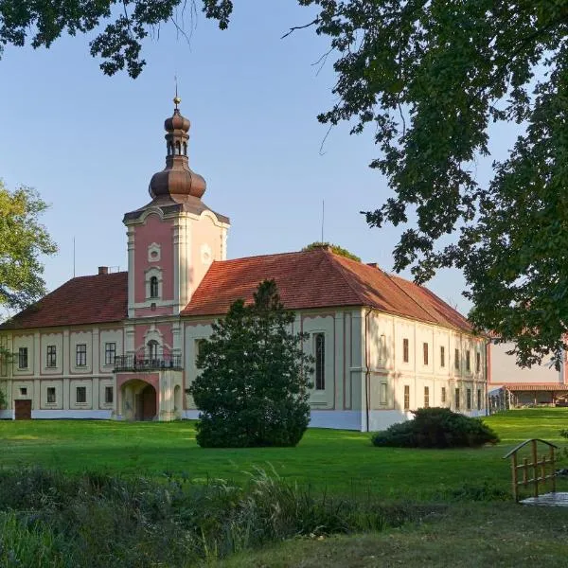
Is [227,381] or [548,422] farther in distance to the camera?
[548,422]

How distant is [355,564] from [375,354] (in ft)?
124

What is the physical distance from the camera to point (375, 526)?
11.2m

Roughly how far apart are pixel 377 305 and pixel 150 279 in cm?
1407

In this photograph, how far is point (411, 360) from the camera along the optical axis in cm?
5153

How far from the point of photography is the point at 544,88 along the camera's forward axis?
18438 millimetres

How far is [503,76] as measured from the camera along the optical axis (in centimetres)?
1541

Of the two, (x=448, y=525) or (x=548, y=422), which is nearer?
(x=448, y=525)

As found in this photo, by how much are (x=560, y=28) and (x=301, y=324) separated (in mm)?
33321

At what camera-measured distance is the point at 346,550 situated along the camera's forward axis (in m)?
9.54

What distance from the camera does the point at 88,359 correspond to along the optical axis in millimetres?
55219

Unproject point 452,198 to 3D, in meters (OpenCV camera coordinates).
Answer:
(3.32, -1.69, 18.30)

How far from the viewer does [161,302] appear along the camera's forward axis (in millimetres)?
52375

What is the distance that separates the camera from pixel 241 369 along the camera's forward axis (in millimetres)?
27734

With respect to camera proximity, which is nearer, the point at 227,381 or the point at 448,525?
the point at 448,525

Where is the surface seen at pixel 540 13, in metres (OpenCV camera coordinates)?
(3.24, -3.42, 11.73)

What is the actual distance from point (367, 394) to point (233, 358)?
18.8 m

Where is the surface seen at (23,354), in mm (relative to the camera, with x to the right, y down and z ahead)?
(-16324, 4414, 57969)

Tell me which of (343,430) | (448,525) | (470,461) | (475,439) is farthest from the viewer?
(343,430)

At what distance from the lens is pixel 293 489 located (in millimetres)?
12266

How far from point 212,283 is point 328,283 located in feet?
26.9

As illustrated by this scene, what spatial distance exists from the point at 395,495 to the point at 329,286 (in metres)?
33.3

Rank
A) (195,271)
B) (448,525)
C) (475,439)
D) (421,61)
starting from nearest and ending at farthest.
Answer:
(448,525) → (421,61) → (475,439) → (195,271)
